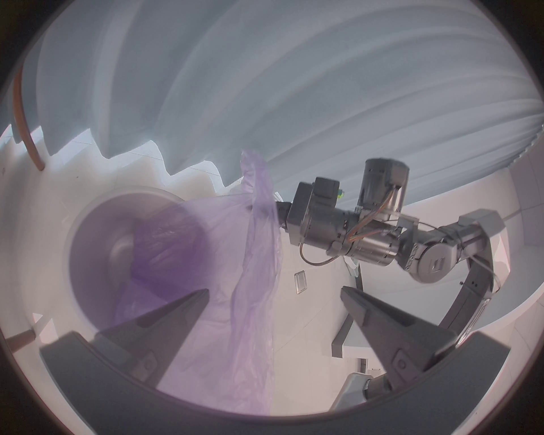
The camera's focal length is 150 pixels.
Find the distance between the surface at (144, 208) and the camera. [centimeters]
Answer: 20.0 cm
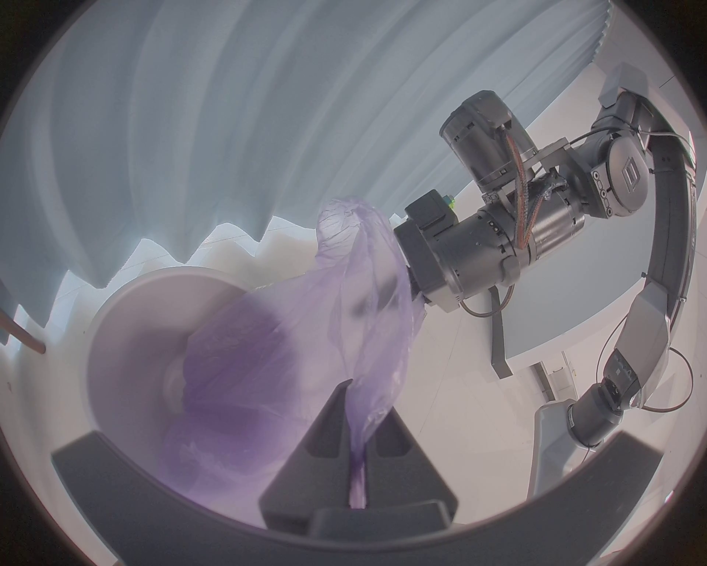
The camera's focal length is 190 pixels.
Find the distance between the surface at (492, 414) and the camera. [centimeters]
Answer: 72.8 cm
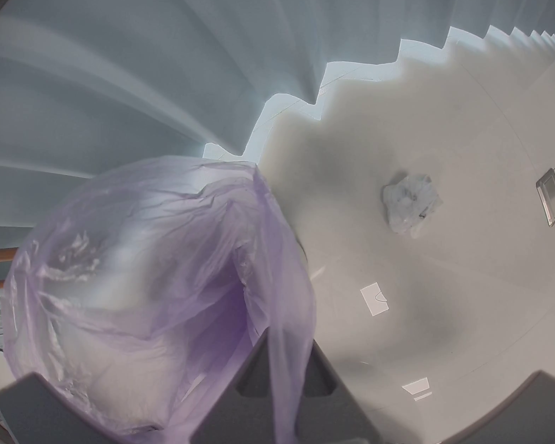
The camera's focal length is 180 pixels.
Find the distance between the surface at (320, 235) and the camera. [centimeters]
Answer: 38.9 cm
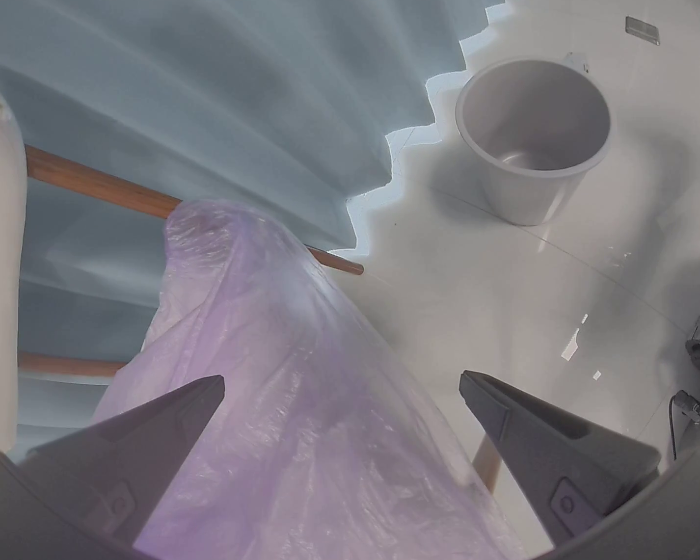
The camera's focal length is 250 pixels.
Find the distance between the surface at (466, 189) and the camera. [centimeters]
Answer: 58.5 cm
